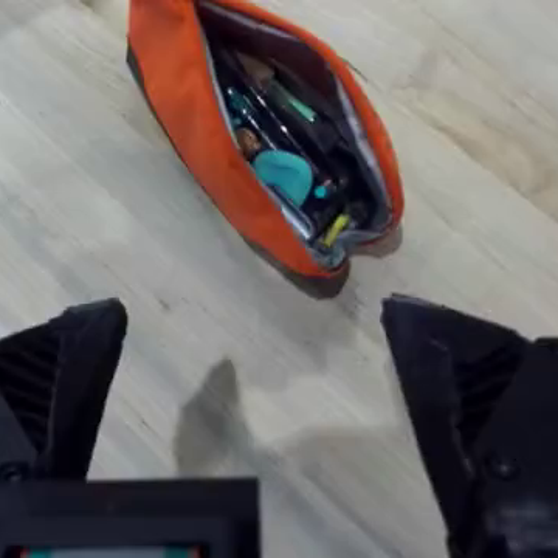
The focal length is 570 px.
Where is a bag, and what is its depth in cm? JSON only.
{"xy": [265, 115], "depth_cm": 36.1}
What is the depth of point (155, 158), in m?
0.40
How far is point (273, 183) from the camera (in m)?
0.34
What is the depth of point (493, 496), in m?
0.10
